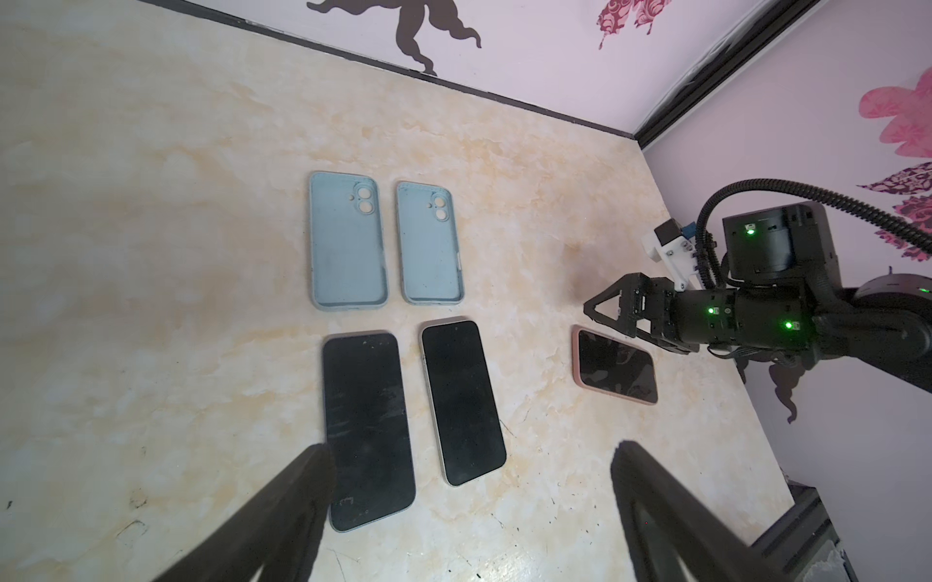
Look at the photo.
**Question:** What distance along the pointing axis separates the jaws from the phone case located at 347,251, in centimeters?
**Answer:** Around 26.4 centimeters forward.

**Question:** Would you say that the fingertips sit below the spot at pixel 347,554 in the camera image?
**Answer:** No.

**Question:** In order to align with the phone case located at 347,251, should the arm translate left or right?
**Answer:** My answer: left.

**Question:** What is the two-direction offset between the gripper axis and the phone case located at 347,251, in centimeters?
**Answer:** You'd move 12.8 centimeters left and 4.6 centimeters down.

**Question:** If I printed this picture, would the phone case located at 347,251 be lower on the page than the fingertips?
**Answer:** No.

